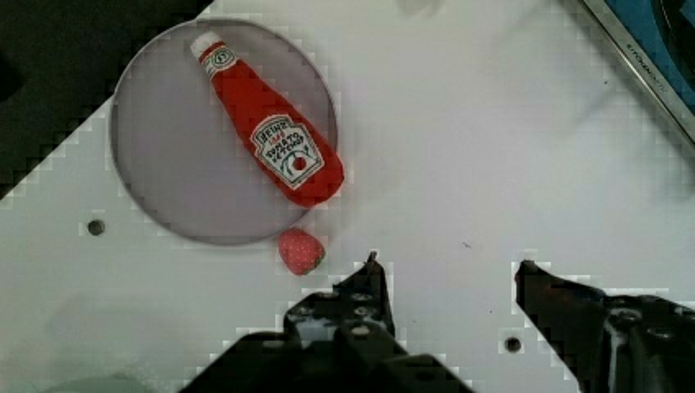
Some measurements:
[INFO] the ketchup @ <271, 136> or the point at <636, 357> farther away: The ketchup @ <271, 136>
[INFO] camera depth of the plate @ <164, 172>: 21.4 in
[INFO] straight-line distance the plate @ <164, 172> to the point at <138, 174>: 1.0 in
